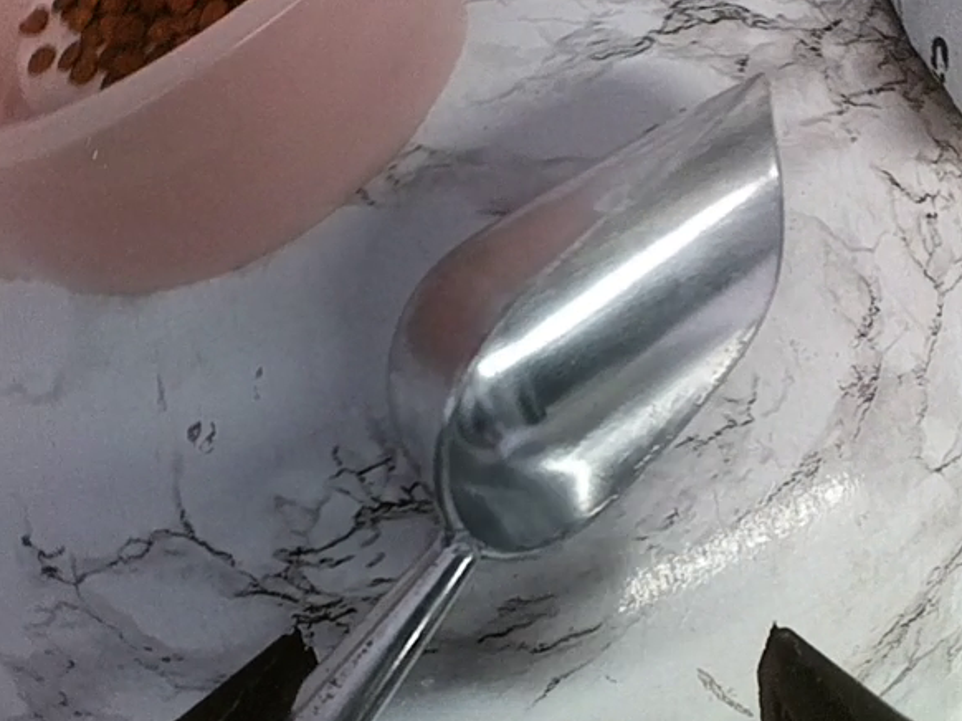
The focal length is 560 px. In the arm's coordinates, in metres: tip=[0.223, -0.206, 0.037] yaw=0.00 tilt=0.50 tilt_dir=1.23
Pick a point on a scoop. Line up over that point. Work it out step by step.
Scoop: pixel (559, 348)
Where the gripper would land: (512, 611)
Error right in the image ≈ 0.005 m
Error up in the image ≈ 0.059 m
Image right, in the arm's axes = (cos(yaw), sin(yaw)) = (cos(0.00), sin(0.00)) = (1.000, 0.000)
Image up, in the arm's axes = (-sin(yaw), cos(yaw)) = (0.000, 1.000)
Move = error right × image right + error up × image up = 0.005 × (1.000, 0.000) + 0.059 × (0.000, 1.000) = (0.005, 0.059) m
Goal = tip + move = (0.223, -0.206) + (0.005, 0.059) = (0.228, -0.147) m
Distance to move = √(0.005² + 0.059²) = 0.059 m
Lined up to begin with (within 0.02 m)? 0.059 ≥ 0.02, so no
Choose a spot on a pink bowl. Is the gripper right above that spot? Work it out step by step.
Pink bowl: pixel (162, 179)
Where the gripper would land: (512, 611)
Error right in the image ≈ -0.066 m
Error up in the image ≈ 0.088 m
Image right, in the arm's axes = (cos(yaw), sin(yaw)) = (cos(0.00), sin(0.00)) = (1.000, 0.000)
Image up, in the arm's axes = (-sin(yaw), cos(yaw)) = (0.000, 1.000)
Move = error right × image right + error up × image up = -0.066 × (1.000, 0.000) + 0.088 × (0.000, 1.000) = (-0.066, 0.088) m
Goal = tip + move = (0.223, -0.206) + (-0.066, 0.088) = (0.157, -0.118) m
Distance to move = √((-0.066)² + 0.088²) = 0.110 m
Lined up (within 0.02 m)? 0.110 ≥ 0.02, so no
